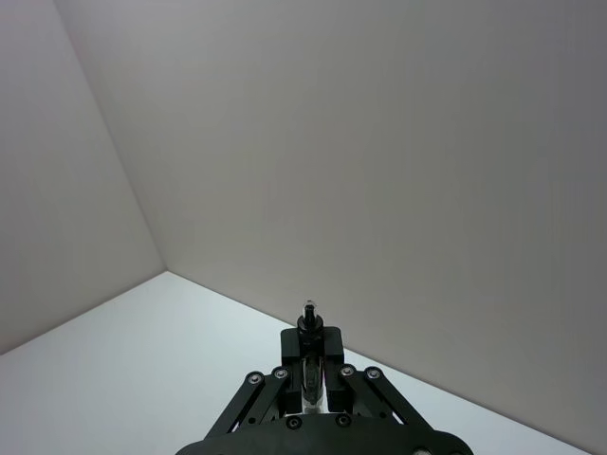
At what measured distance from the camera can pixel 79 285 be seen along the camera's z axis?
2.599ft

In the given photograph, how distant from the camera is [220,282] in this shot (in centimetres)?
72.3

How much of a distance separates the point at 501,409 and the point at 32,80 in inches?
34.89

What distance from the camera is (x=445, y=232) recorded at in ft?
1.086

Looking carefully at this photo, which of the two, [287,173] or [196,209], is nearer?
[287,173]

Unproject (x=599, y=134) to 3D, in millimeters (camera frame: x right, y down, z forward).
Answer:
(181, -57, 224)

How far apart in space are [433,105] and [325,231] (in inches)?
7.91

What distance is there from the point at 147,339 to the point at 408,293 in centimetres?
48.0

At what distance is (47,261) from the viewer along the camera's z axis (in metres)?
0.745

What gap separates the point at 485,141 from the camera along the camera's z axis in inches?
10.76

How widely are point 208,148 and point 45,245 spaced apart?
1.463 feet

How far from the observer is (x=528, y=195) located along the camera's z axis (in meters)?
0.268

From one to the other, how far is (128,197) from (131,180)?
39 mm

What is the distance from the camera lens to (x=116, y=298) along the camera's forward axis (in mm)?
834

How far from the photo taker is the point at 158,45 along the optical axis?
52.1cm

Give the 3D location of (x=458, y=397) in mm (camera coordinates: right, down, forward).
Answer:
(170, 184, 400)

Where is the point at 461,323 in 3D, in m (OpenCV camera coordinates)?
(0.155, 0.093, 0.360)

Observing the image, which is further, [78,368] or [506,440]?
[78,368]

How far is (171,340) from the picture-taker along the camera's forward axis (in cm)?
63.1

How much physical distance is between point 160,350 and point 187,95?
0.408m

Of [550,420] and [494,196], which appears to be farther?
[550,420]

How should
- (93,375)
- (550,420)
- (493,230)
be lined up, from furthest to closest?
(93,375)
(550,420)
(493,230)

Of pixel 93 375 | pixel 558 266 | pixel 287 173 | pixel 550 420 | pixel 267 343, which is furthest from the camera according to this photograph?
pixel 93 375
